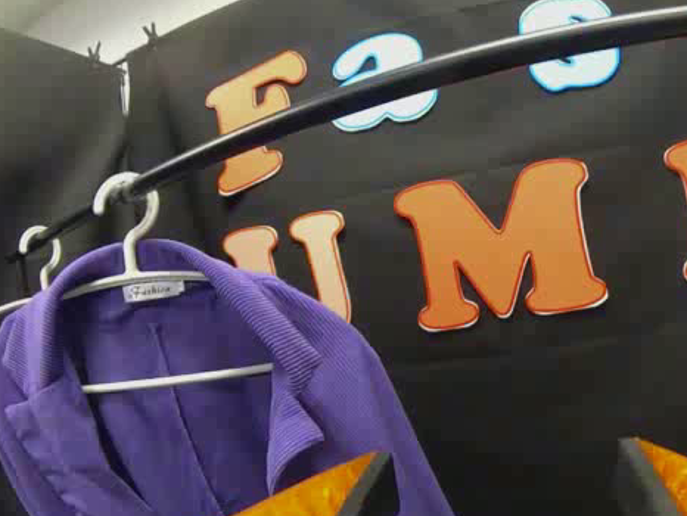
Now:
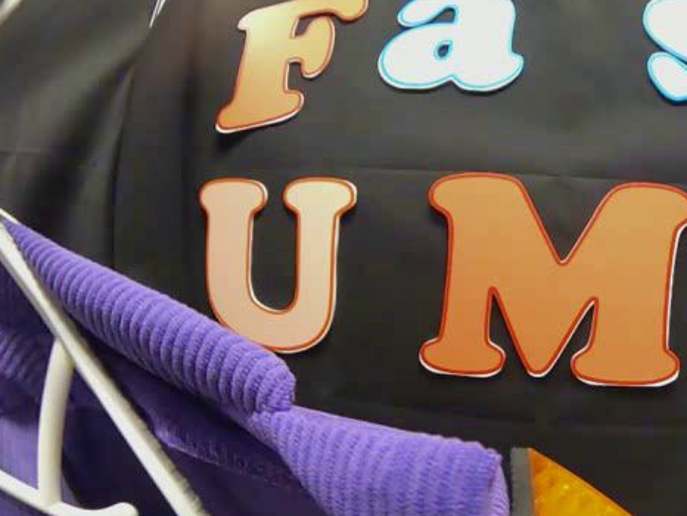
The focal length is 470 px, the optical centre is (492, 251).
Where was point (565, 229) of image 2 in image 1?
[496, 207]
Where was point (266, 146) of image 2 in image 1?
[263, 198]
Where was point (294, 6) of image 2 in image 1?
[247, 79]
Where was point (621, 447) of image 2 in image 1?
[585, 355]
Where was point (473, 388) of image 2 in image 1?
[464, 335]
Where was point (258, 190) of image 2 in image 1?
[269, 232]
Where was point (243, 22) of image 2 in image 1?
[210, 100]
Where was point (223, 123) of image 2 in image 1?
[224, 187]
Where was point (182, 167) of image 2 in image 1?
[198, 228]
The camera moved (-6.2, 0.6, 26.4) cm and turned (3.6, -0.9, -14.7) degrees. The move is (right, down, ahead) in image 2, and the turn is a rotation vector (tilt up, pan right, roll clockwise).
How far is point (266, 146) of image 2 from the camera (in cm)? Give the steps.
Same point in image 1: (263, 198)
Lens distortion: too large to triangulate
Estimated depth ≈ 78.3 cm
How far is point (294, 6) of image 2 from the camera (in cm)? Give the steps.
Same point in image 1: (247, 79)
Lens distortion: too large to triangulate
Estimated depth ≈ 85.6 cm
